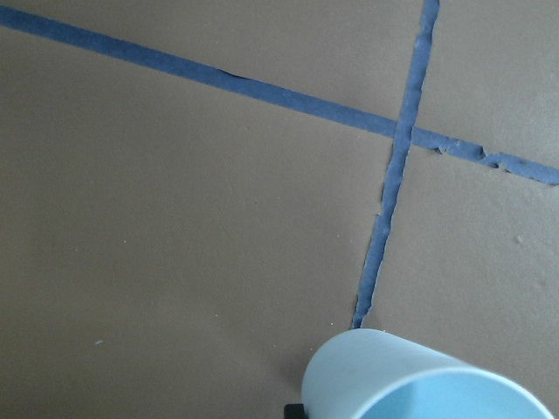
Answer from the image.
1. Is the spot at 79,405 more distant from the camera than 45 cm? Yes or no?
no
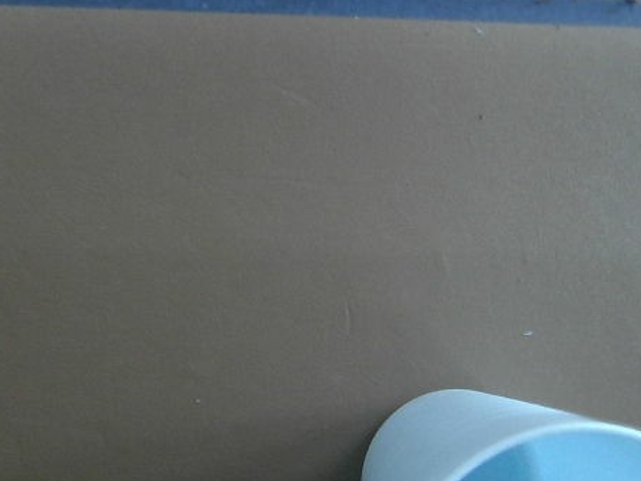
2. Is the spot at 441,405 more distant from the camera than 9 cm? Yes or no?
yes
